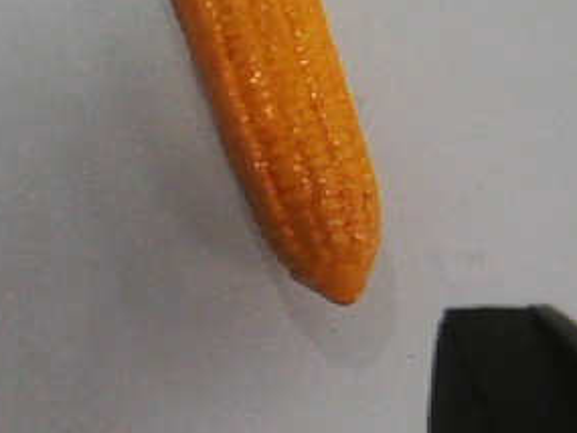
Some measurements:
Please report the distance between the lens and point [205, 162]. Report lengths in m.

about 0.327 metres

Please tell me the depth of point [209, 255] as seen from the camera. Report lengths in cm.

about 32.1 centimetres

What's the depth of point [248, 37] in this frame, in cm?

about 29.4 centimetres

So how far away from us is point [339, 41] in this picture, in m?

about 0.339 metres

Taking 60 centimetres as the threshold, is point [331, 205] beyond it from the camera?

nope

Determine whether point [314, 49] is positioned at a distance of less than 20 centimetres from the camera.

nope

